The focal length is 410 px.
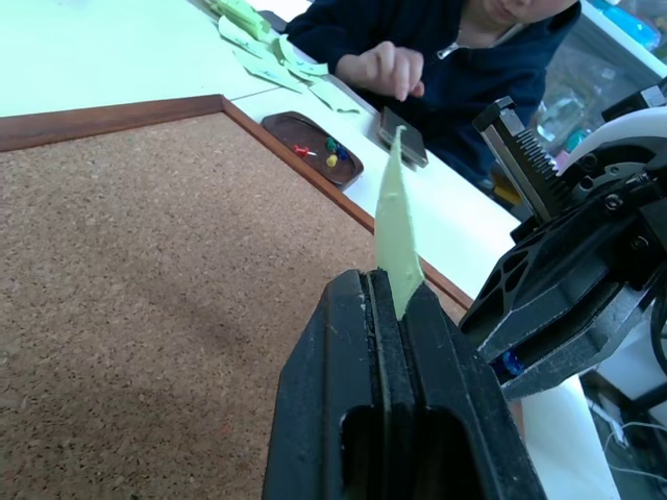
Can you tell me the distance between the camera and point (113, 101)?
25.9 cm

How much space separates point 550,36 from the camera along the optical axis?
0.70 meters

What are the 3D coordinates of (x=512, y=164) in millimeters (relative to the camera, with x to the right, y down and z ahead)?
(69, -35, 155)

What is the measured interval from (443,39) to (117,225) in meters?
0.66

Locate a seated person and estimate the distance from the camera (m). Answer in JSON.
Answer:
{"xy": [459, 53], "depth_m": 0.683}

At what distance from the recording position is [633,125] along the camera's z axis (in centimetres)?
15.0

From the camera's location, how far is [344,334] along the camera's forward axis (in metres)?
0.07

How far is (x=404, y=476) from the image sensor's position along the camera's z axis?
0.198 feet

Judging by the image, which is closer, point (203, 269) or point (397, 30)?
point (203, 269)

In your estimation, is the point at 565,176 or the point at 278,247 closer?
the point at 565,176

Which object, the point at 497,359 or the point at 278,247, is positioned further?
the point at 278,247

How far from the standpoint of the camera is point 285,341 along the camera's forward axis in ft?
0.61

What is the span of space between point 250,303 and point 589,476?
0.26 metres

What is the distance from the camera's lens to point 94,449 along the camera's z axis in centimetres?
11.7

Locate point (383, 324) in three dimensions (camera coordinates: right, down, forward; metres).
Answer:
(0.009, 0.011, 0.069)

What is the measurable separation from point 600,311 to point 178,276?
15.4 cm

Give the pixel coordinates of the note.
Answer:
[396,219]

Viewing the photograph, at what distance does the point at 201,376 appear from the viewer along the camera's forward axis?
0.15 m

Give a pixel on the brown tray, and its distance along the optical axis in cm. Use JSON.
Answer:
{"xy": [287, 129], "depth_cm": 37.2}
